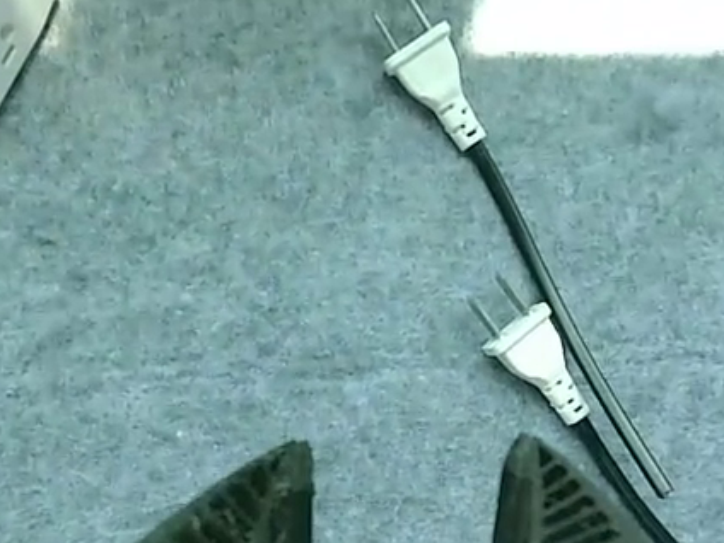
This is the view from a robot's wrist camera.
How far from the camera would you say the point at (145, 96) is?
Answer: 10.2 in
does the camera sit more than 15 in from the point at (507, 282)
Answer: nope
How far away does the point at (98, 132) sit from the point where this was shot?
Answer: 10.0 in
please estimate depth for the point at (589, 161)
Answer: 10.5 in
What's the spatial distance between the point at (98, 132) and the point at (589, 161)?
Answer: 6.5 in
Could you estimate how far the point at (318, 338) is from the camera?
Answer: 9.9 in
From the camera, how far is the point at (620, 468)?
Answer: 10.0 in
Camera distance of the point at (444, 224)?
Answer: 10.3 in
